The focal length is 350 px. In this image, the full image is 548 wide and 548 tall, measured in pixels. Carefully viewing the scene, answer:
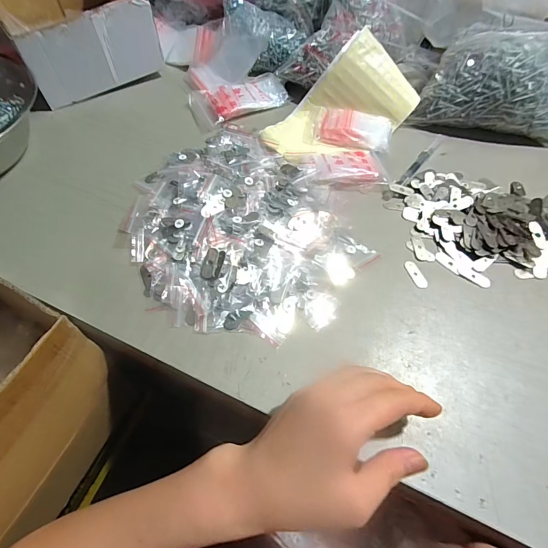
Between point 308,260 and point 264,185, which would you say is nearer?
point 308,260

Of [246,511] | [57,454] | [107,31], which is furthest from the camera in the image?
[107,31]

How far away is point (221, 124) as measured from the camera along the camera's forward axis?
48.4cm

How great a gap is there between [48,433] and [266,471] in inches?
8.39

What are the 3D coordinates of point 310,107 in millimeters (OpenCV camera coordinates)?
(49, -239, 503)

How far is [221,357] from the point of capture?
0.319m

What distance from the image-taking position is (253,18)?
1.720ft

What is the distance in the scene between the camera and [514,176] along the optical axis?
48.1 cm

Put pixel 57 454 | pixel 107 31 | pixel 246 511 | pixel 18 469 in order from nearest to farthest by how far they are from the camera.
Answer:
pixel 246 511
pixel 18 469
pixel 57 454
pixel 107 31

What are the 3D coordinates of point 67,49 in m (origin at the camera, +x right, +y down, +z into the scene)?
(-0.276, -0.300, 0.433)

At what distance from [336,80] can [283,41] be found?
0.136 metres

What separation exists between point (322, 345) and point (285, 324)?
0.130 feet

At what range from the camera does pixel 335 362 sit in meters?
0.329

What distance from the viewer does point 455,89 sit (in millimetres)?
480

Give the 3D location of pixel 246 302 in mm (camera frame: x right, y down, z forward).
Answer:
(-29, 27, 342)

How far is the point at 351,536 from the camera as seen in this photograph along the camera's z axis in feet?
1.239

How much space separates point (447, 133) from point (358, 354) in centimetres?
36.5

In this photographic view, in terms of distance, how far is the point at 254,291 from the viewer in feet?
1.134

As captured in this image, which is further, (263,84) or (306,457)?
(263,84)

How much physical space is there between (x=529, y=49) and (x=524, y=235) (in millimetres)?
242

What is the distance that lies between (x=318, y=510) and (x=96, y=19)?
0.582 m

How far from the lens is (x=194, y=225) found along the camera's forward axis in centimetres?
36.3
